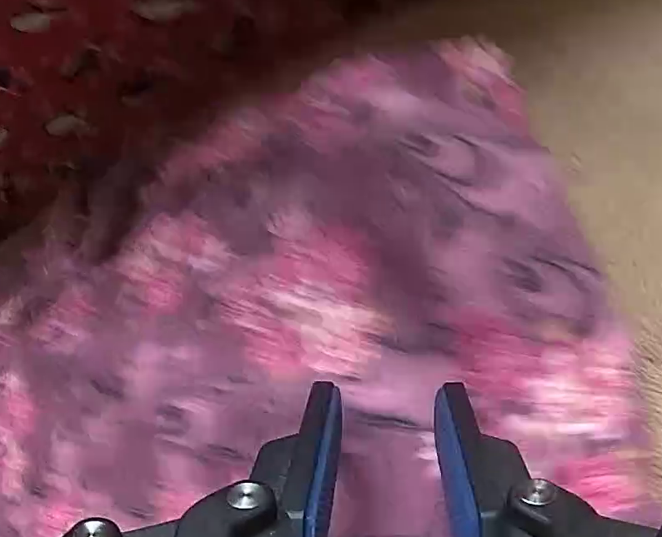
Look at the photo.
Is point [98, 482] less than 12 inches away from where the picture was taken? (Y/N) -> Y.
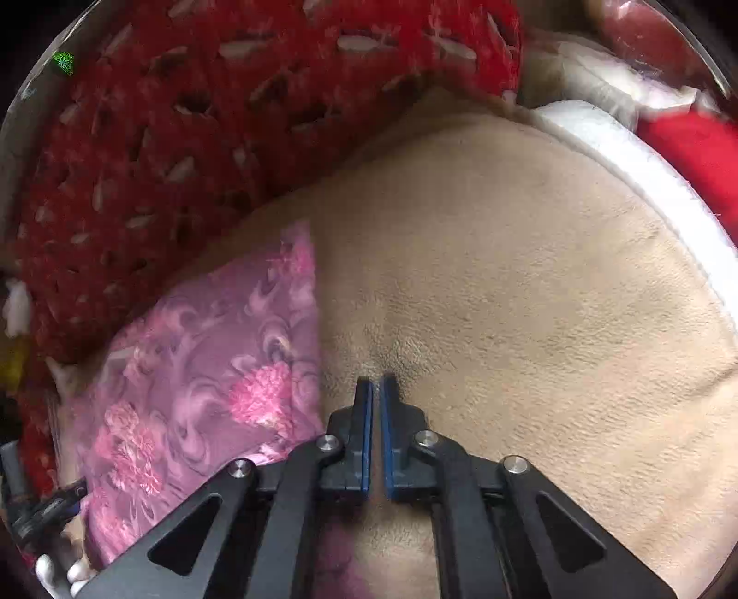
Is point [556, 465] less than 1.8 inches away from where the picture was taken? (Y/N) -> N.
